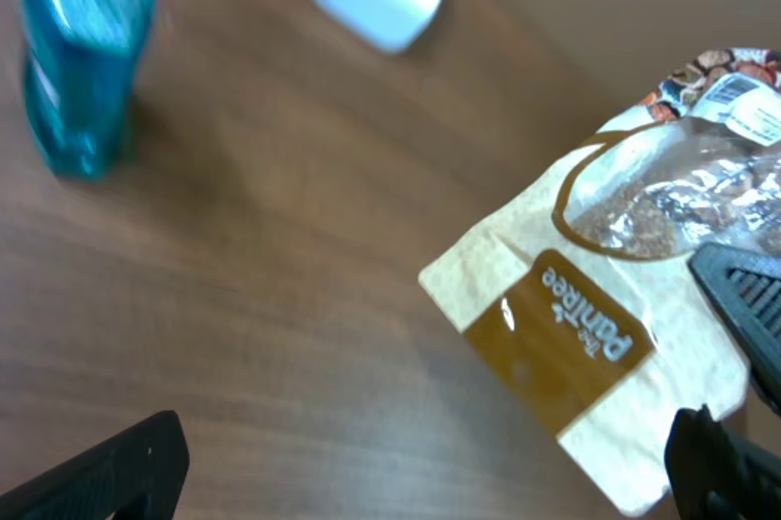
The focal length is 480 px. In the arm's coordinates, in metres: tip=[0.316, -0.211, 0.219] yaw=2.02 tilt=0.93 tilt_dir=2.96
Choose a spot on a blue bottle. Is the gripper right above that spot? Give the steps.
Blue bottle: pixel (88, 34)
Where the gripper would land: (171, 403)
Gap right in the image ≈ -0.068 m
Gap up in the image ≈ 0.119 m
Image right, in the arm's axes = (cos(yaw), sin(yaw)) = (cos(2.02), sin(2.02)) = (-0.434, 0.901)
Image up, in the arm's axes = (-sin(yaw), cos(yaw)) = (-0.901, -0.434)
Move = gap right * image right + gap up * image up = -0.068 * (-0.434, 0.901) + 0.119 * (-0.901, -0.434) = (-0.078, -0.113) m
Target = tip + move = (0.316, -0.211) + (-0.078, -0.113) = (0.238, -0.324) m
Distance to move = sqrt((-0.078)^2 + (-0.113)^2) = 0.137 m
Lined up (within 0.02 m)? 0.137 >= 0.02, so no
